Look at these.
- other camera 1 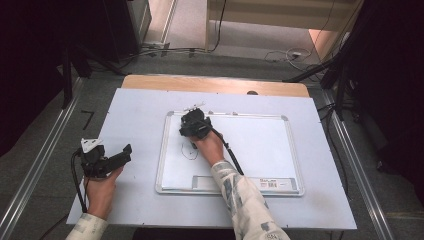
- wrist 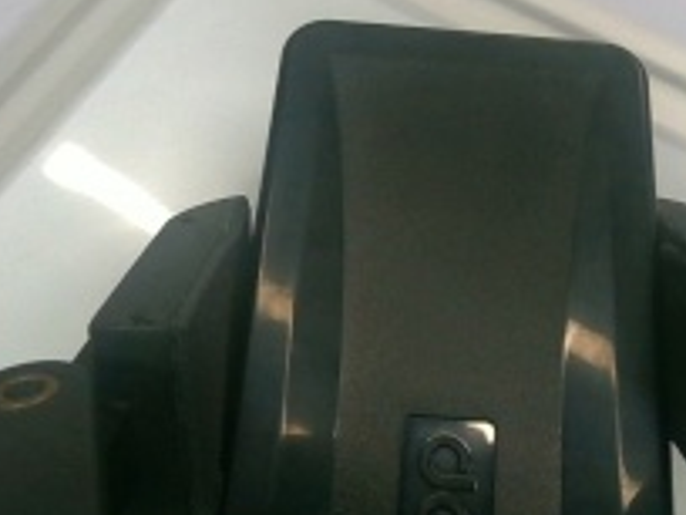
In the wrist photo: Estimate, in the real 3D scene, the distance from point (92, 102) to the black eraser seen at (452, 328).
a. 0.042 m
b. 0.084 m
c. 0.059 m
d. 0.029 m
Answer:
b.
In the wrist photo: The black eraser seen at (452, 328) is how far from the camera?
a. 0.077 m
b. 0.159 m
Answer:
a.
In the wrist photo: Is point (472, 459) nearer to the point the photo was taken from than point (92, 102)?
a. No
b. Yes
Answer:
b.
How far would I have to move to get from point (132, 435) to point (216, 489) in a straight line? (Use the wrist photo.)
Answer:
0.011 m.
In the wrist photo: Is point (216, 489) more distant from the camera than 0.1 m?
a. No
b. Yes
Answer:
a.
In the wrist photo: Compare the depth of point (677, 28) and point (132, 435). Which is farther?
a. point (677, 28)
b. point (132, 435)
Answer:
a.
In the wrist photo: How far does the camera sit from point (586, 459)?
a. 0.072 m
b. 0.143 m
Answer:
a.
